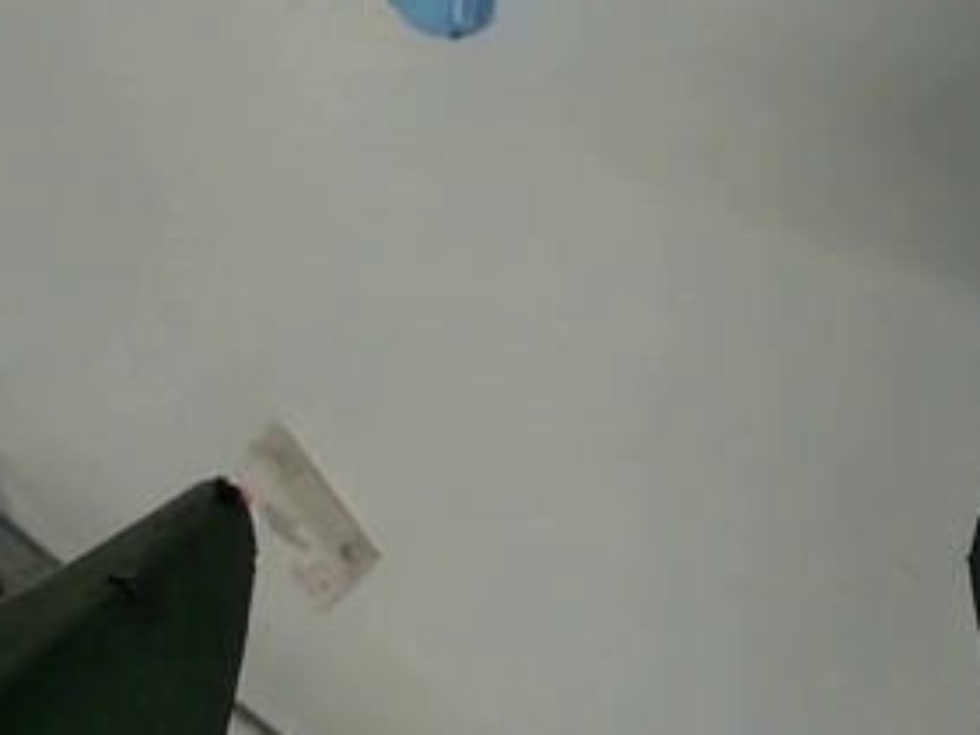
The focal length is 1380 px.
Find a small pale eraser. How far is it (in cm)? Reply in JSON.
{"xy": [313, 537], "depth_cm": 44.5}
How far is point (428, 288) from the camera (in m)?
0.376
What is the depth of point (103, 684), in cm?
10.5
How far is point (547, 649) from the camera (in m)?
0.407
